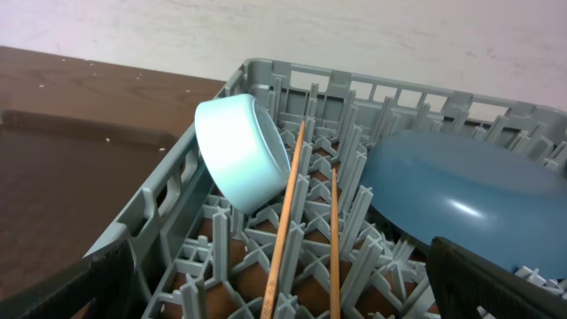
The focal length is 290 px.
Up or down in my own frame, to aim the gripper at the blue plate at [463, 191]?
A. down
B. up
A. down
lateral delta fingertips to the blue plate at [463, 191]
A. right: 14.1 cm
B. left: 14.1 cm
A. right: 14.1 cm
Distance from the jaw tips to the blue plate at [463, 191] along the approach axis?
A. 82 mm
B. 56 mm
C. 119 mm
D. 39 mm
C. 119 mm
